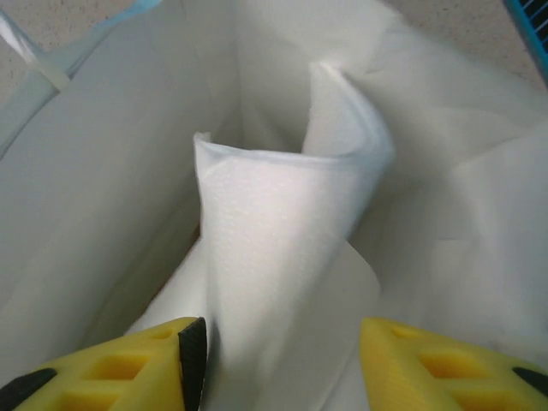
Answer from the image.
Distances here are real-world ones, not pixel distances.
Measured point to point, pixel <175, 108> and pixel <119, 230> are 67 millimetres apart.
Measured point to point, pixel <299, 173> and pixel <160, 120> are 84 millimetres apart.
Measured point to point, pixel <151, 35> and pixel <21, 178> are 62 millimetres apart.
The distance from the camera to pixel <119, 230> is 167 millimetres.
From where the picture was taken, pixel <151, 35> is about 113 millimetres away.
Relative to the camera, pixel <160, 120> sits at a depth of 146 millimetres.
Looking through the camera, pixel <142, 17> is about 105 millimetres away.
